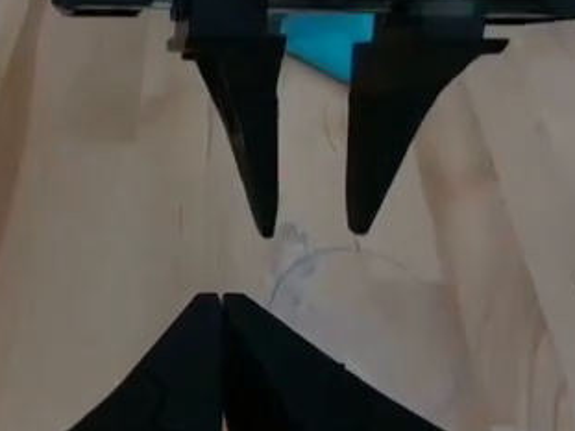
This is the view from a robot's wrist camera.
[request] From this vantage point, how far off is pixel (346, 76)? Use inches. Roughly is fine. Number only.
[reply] 17
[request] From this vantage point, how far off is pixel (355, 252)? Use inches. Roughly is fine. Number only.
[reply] 14
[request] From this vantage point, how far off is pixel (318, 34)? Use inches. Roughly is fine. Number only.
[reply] 17
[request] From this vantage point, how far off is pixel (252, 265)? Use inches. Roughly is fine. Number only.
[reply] 13
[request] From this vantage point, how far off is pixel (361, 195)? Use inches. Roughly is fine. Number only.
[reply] 9
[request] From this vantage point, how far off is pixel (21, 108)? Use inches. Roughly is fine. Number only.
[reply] 14
